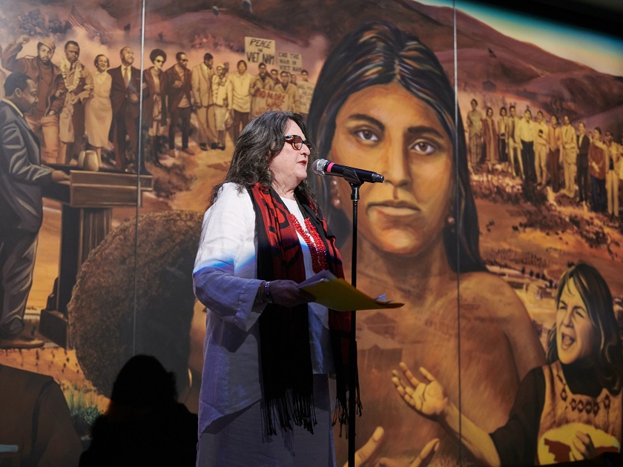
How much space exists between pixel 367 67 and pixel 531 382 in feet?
8.65

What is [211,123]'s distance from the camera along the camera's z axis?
427 centimetres

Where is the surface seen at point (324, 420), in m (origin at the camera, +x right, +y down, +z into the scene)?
(0.05, 0.65, 2.37)

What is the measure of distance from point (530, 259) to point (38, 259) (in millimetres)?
3555

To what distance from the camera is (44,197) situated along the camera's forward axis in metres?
3.78

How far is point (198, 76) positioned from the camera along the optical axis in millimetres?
4247

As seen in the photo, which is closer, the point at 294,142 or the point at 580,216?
the point at 294,142

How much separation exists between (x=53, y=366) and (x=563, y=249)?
3.88 m

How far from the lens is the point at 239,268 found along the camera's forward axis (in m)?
2.27

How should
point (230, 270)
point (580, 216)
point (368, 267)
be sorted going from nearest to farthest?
1. point (230, 270)
2. point (368, 267)
3. point (580, 216)

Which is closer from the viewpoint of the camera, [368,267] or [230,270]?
[230,270]

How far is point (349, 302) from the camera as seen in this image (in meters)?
1.84

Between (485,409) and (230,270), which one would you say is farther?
(485,409)

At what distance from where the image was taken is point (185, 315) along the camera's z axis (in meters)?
4.05

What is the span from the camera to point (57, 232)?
380cm

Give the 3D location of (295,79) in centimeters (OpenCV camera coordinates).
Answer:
(-11, -104, 457)

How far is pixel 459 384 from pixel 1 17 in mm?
3754

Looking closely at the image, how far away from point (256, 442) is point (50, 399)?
1.94m

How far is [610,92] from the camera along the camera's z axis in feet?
19.3

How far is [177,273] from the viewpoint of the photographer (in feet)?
13.3

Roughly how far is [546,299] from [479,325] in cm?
69

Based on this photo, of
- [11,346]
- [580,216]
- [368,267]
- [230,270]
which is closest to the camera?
[230,270]

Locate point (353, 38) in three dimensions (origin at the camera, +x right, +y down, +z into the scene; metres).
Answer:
(0.30, -1.37, 4.79)
